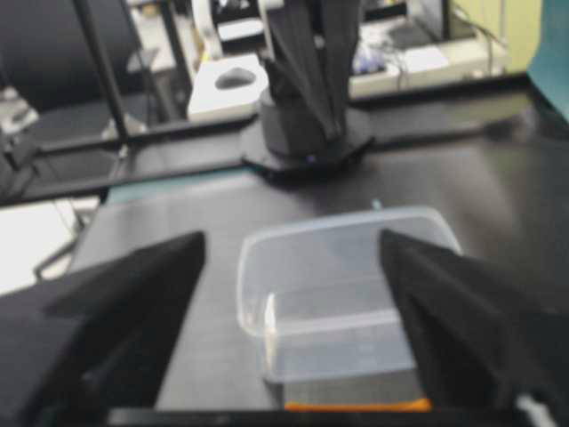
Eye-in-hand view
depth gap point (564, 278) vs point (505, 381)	422mm
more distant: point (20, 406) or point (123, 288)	Point (123, 288)
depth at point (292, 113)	628mm
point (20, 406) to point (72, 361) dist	9mm
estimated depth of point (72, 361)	82mm
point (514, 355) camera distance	79mm
